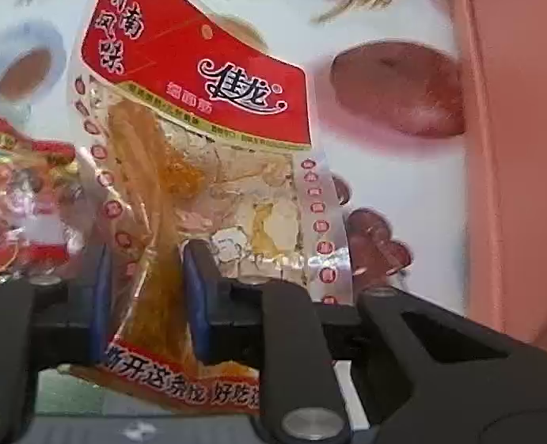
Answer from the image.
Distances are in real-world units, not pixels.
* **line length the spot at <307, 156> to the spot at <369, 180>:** 78 millimetres
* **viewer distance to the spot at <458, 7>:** 326 millimetres
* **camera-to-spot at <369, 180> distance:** 258 millimetres
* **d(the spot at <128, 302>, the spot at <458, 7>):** 284 millimetres
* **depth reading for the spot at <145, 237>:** 136 millimetres
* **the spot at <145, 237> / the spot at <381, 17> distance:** 267 millimetres
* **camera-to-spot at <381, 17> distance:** 347 millimetres
